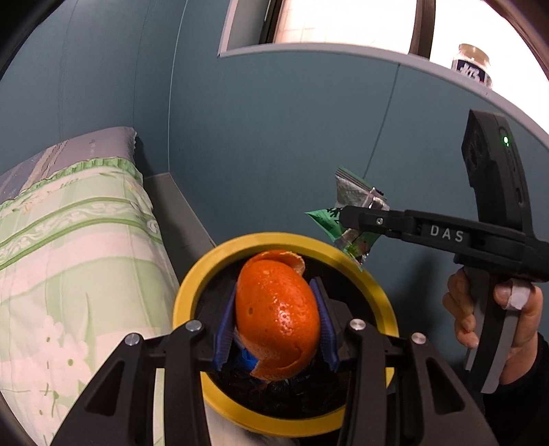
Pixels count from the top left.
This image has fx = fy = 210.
1. Estimate the camera's range to the yellow-rimmed bin at pixel (185, 302).
20.2 cm
2. How far is the yellow-rimmed bin at pixel (185, 302) to the orange peel at pixel (278, 319)?
15.9 cm
3. Compare the depth of the point at (205, 217) and the orange peel at pixel (278, 319); which is closer to the camera?
the orange peel at pixel (278, 319)
